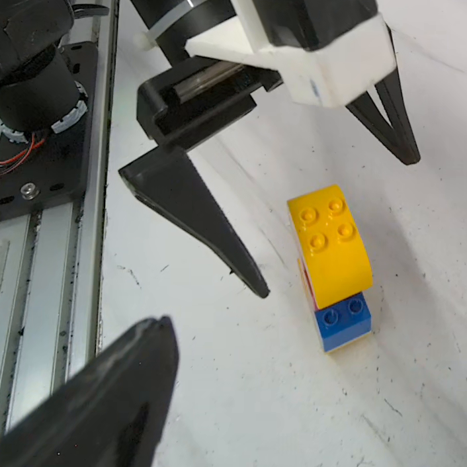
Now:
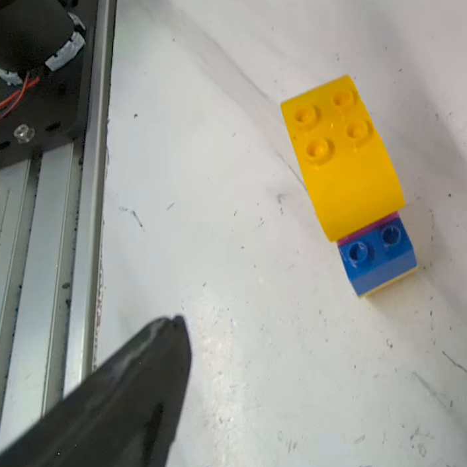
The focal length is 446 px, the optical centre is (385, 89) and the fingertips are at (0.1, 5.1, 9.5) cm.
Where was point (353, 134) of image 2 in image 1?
[342, 232]
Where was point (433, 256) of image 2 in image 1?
[381, 323]
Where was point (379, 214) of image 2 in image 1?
[352, 291]
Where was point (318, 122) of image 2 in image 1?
[317, 220]
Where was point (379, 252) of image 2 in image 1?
[346, 318]
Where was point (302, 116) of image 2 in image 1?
[306, 215]
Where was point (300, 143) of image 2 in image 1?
[304, 236]
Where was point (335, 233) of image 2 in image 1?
[320, 304]
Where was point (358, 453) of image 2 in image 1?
out of view
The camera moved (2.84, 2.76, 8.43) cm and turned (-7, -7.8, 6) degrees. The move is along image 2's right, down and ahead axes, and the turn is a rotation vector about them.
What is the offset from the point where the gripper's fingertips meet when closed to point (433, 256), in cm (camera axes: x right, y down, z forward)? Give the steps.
Match in image 1: (381, 323)
Lens distortion: small
With the camera's turn undone = (381, 323) rotated by (7, 7.8, -6) degrees = (461, 256)
Shift in x = 461 − 433 = 28 px
Pixels from centre = 461 − 385 = 76 px
Depth = (focal length × move right − pixels from centre × move ahead) ÷ shift = (446 × 2.84 − 76 × 8.43) ÷ 28 = (1266.64 − 640.68) ÷ 28 = 625.96 ÷ 28 = 22.4 cm
Right of the camera ≈ 2.4 cm
Down from the camera ≈ 7.9 cm
From the fingertips = (right, down, depth) − fingertips = (2.4, 7.9, 22.4) − (0.1, 5.1, 9.5) = (2.3, 2.8, 12.9) cm
Is that point where the fingertips would close? no
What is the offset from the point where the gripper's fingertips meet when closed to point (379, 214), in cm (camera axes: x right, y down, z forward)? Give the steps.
Match in image 1: (352, 291)
Lens distortion: small
With the camera's turn undone = (352, 291) rotated by (7, 7.8, -6) degrees = (431, 228)
Shift in x = 431 − 379 = 52 px
Pixels from centre = 431 − 385 = 46 px
Depth = (focal length × move right − pixels from centre × move ahead) ÷ shift = (446 × 2.84 − 46 × 8.43) ÷ 52 = (1266.64 − 387.78) ÷ 52 = 878.86 ÷ 52 = 16.9 cm
Right of the camera ≈ -0.2 cm
Down from the camera ≈ 4.5 cm
From the fingertips = (right, down, depth) − fingertips = (-0.2, 4.5, 16.9) − (0.1, 5.1, 9.5) = (-0.3, -0.6, 7.4) cm
Is that point where the fingertips would close? no
